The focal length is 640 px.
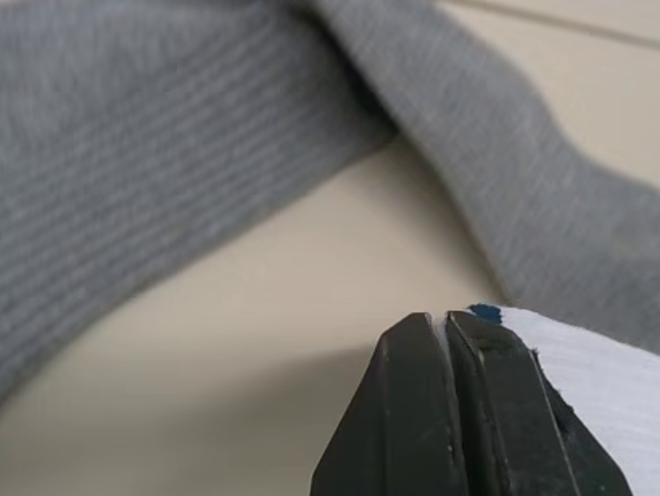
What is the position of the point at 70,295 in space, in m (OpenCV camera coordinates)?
(-0.039, 0.007, 0.099)

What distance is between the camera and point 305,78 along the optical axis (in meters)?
0.128

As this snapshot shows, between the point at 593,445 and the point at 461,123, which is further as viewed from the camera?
the point at 461,123

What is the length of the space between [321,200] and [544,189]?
0.055 m

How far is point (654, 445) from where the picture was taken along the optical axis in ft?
0.369

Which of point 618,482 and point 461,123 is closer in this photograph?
point 618,482

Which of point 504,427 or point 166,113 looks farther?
point 166,113

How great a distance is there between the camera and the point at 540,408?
6.7 centimetres

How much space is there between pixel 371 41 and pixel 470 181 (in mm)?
34

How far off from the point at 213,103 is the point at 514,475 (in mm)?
88

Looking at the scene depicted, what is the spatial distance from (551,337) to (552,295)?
0.064 ft

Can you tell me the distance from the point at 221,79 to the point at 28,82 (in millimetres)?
32

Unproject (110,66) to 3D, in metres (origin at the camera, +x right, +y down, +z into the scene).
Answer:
(-0.039, -0.032, 0.117)

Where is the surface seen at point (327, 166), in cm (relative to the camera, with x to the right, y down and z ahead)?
(0.0, -1.6, 13.0)

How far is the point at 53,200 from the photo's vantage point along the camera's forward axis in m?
0.105

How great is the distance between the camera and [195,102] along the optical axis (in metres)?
0.120

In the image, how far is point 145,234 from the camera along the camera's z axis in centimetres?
10.9

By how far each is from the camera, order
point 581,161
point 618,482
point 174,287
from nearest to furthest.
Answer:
point 618,482
point 174,287
point 581,161

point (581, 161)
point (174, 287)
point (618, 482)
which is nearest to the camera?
point (618, 482)

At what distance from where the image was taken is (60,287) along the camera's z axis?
0.325 feet

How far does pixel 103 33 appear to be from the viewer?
0.389ft

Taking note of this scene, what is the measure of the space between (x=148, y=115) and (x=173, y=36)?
1.6 centimetres

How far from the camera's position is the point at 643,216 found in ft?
0.534
